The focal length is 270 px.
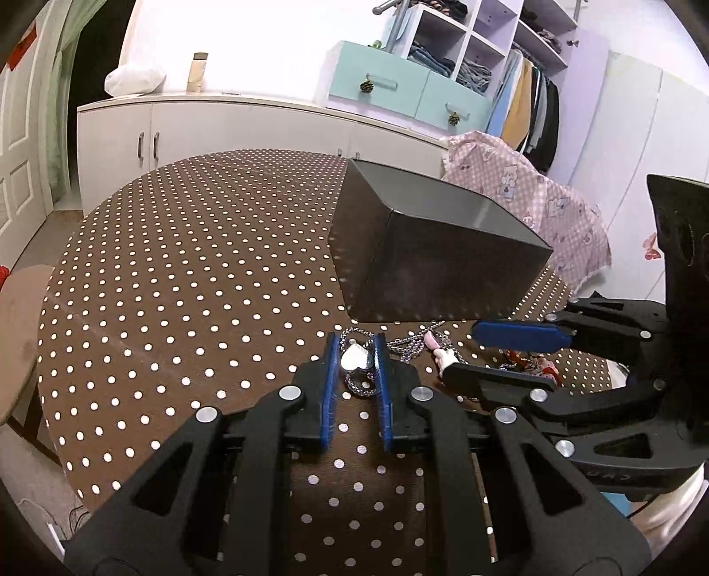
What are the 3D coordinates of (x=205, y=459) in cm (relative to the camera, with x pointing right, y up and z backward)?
(-3.7, -4.5, -4.8)

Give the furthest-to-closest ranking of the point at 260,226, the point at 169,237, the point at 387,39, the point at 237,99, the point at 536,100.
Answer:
the point at 536,100 → the point at 387,39 → the point at 237,99 → the point at 260,226 → the point at 169,237

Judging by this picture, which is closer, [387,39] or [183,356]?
[183,356]

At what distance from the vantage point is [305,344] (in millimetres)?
129

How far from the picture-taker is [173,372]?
0.09 metres

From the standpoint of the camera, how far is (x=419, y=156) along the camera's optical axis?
100.3 centimetres

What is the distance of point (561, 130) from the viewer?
3.416 feet

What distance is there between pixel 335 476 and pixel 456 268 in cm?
11.9

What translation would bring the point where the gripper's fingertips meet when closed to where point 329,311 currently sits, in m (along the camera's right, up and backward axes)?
(-0.015, 0.014, -0.022)

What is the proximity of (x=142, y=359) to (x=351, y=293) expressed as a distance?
0.12 m

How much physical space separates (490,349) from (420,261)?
0.09 metres

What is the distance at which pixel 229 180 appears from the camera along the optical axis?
0.26 metres

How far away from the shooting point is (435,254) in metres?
0.13

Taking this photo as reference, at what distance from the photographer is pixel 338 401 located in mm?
109

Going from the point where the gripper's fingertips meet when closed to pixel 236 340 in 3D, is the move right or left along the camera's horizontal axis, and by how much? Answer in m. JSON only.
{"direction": "left", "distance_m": 0.056}

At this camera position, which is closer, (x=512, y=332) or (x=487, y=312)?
(x=512, y=332)

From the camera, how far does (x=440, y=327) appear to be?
16.8 cm

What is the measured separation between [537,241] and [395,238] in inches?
5.13

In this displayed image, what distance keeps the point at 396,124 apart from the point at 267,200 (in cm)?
96.3

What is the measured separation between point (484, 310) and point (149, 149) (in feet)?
3.56

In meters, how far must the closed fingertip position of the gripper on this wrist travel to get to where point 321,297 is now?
0.04

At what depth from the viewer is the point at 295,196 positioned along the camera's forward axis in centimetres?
27.1

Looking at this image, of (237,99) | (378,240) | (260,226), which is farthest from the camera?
(237,99)

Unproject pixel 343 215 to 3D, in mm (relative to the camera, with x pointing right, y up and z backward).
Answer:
(-9, 39, -180)

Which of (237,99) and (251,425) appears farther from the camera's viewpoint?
(237,99)

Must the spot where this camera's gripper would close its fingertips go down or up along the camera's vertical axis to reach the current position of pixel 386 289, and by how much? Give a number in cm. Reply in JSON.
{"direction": "up", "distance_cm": 2.7}

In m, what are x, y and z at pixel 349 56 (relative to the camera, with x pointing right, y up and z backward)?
(-0.026, 0.799, -0.771)
